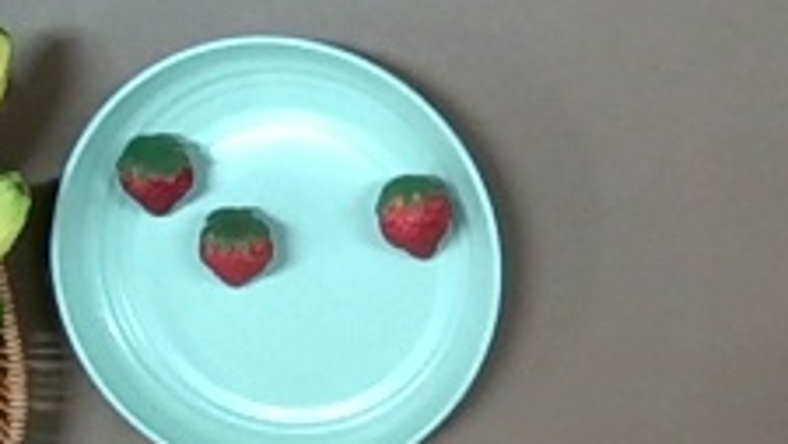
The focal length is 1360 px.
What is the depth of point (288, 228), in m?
0.608
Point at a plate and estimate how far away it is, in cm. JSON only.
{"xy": [295, 379], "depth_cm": 62.2}
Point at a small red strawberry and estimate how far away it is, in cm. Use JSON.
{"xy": [411, 204], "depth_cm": 56.9}
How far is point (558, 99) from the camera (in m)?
0.593
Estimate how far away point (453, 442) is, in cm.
63.2
